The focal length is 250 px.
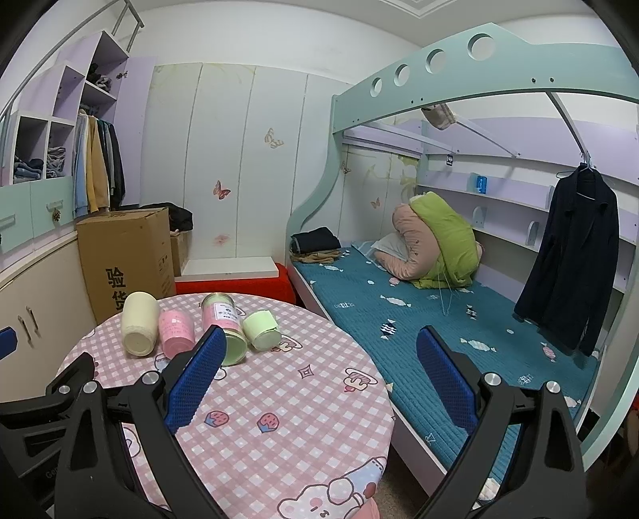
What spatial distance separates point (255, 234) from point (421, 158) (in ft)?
5.249

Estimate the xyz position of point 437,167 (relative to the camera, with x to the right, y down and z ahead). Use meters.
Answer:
(1.032, -0.810, 1.874)

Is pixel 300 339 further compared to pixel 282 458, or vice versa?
pixel 300 339

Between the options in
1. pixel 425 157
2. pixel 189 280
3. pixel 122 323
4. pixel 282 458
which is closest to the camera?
pixel 282 458

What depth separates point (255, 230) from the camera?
1749 mm

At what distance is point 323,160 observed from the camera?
5.723ft

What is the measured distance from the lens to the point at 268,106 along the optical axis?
147.7 centimetres

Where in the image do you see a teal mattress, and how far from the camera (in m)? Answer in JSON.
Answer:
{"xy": [419, 319], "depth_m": 1.052}

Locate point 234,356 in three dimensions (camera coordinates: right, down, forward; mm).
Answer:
(-131, 149, 344)

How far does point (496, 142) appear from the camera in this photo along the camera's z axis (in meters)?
1.026

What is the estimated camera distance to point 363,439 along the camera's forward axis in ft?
0.777

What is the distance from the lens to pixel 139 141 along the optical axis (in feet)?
3.907

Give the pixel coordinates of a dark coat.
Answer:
(575, 260)

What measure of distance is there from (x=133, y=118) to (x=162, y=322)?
5.394 ft

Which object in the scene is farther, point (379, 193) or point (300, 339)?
point (379, 193)

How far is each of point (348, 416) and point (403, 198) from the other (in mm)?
2079

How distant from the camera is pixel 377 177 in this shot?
193.2cm

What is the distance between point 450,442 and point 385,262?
1.291 meters

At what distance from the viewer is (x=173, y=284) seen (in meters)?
1.234
